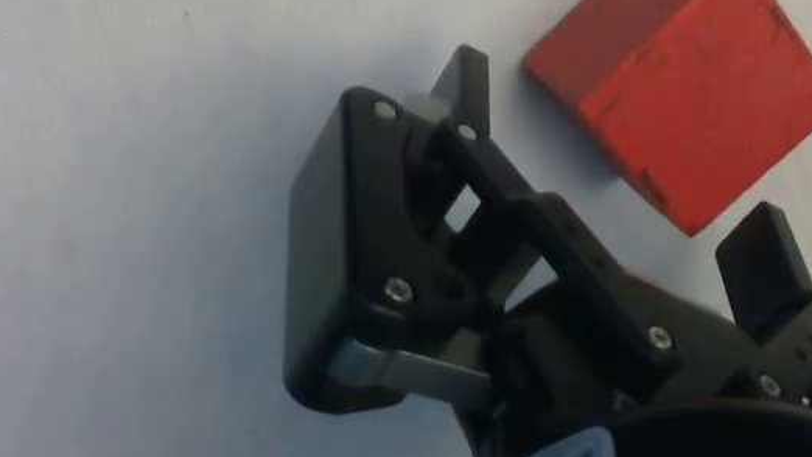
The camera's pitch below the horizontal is 67°.
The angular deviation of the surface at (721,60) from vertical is 89°.
